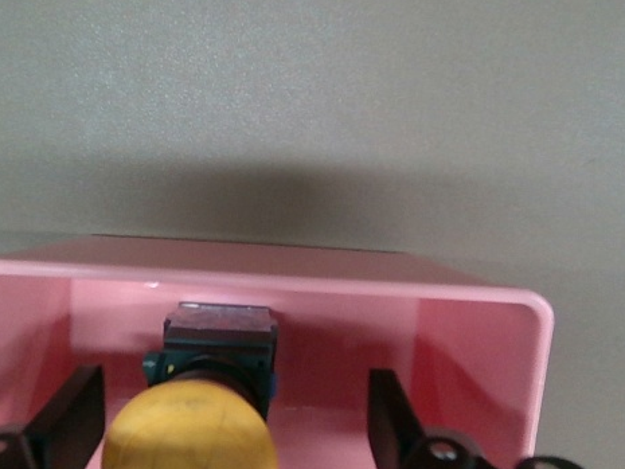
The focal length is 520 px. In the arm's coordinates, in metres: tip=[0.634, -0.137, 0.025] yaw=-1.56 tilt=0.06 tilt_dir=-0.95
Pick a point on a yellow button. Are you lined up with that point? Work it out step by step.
Yellow button: at (192, 453)
Spot straight below the gripper: (240, 387)
Offset right in the picture ≈ -0.009 m
Offset up in the picture ≈ 0.012 m (as if seen from straight overhead; perspective puts the point's pixel below the landing spot)
Picture right, in the arm's axes = (cos(yaw), sin(yaw)) = (cos(-1.56), sin(-1.56)) = (0.011, -1.000)
Picture up, in the arm's axes = (-sin(yaw), cos(yaw)) = (1.000, 0.011)
Move = offset right × picture right + offset up × picture up = -0.009 × (0.011, -1.000) + 0.012 × (1.000, 0.011) = (0.012, 0.009) m
Goal = tip + move = (0.634, -0.137) + (0.012, 0.009) = (0.646, -0.128) m
Distance to move = √(0.012² + 0.009²) = 0.015 m
Lined up (within 0.02 m)? 0.015 < 0.02, so yes
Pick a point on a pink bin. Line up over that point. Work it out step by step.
Pink bin: at (473, 344)
Spot straight below the gripper: (240, 387)
Offset right in the picture ≈ 0.069 m
Offset up in the picture ≈ 0.016 m
Picture right, in the arm's axes = (cos(yaw), sin(yaw)) = (cos(-1.56), sin(-1.56)) = (0.011, -1.000)
Picture up, in the arm's axes = (-sin(yaw), cos(yaw)) = (1.000, 0.011)
Move = offset right × picture right + offset up × picture up = 0.069 × (0.011, -1.000) + 0.016 × (1.000, 0.011) = (0.017, -0.069) m
Goal = tip + move = (0.634, -0.137) + (0.017, -0.069) = (0.651, -0.206) m
Distance to move = √(0.017² + (-0.069)²) = 0.071 m
Lined up before moving (within 0.02 m)? 0.071 ≥ 0.02, so no
